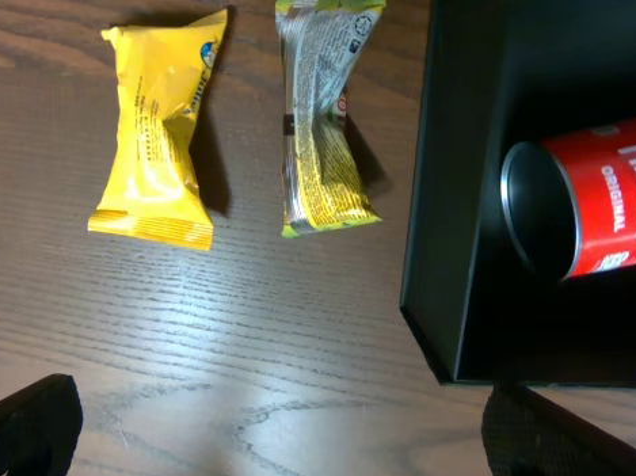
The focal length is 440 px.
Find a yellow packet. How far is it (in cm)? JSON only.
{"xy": [149, 209], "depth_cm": 22.2}
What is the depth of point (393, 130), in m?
0.237
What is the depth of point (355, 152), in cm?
24.1
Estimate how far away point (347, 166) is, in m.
0.216
